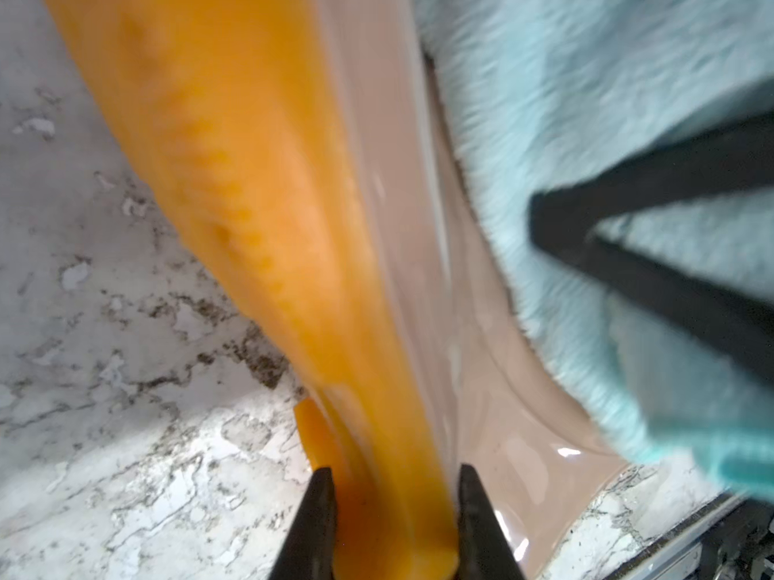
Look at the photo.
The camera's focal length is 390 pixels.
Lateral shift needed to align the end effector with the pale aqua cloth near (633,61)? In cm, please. 4 right
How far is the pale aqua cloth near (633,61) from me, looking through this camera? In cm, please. 7
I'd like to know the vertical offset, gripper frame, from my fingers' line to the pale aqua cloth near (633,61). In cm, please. 9 up
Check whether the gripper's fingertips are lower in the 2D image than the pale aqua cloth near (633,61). yes
